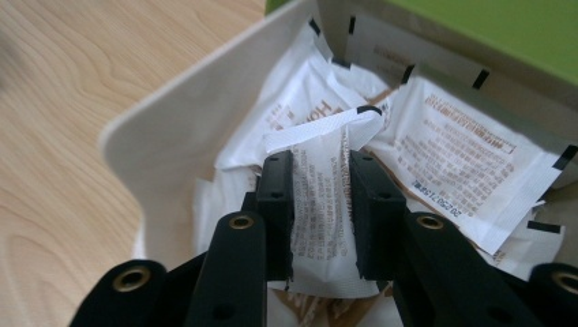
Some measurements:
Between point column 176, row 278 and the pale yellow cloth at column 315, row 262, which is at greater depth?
Not visible
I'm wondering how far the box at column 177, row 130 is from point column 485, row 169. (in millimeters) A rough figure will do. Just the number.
113
